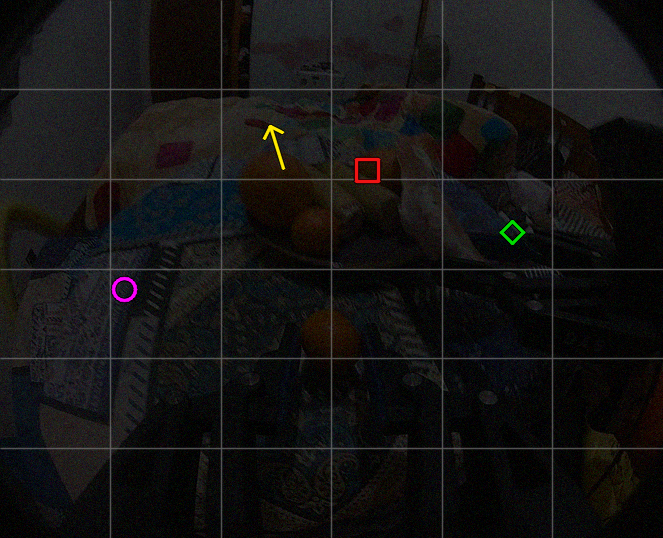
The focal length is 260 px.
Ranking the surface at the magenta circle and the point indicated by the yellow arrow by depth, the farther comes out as the point indicated by the yellow arrow.
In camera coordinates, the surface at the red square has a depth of 25.2 centimetres.
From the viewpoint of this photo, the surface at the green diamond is 27.0 centimetres away.
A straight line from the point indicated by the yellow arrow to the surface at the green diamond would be 60.6 centimetres long.
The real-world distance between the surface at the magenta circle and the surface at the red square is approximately 26.2 centimetres.
